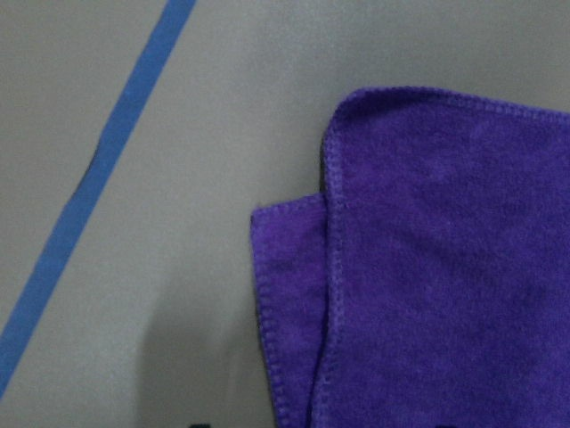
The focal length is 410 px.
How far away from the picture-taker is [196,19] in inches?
6.33

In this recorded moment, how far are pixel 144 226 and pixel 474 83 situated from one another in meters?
0.145

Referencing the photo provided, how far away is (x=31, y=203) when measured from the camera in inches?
5.97

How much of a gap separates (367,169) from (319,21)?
63 mm

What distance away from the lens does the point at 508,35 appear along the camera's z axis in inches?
6.83

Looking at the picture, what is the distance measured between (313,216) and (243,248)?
0.030 m

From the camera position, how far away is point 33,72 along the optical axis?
6.06 inches

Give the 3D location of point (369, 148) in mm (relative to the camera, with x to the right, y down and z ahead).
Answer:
(33, -26, 164)

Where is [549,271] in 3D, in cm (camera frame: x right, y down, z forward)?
(10.7, 2.4, 16.7)

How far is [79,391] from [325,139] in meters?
0.132

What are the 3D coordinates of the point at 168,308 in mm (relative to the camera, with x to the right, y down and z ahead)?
(-44, 36, 155)

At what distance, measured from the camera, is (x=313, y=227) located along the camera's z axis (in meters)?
0.160

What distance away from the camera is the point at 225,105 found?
0.161 meters

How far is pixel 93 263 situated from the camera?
0.153 m

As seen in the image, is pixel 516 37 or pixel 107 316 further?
pixel 516 37

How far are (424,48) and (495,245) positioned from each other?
0.085 metres

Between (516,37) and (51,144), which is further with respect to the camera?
(516,37)

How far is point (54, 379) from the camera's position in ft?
0.492

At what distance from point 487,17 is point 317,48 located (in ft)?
0.244

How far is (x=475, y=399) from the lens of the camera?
162 mm
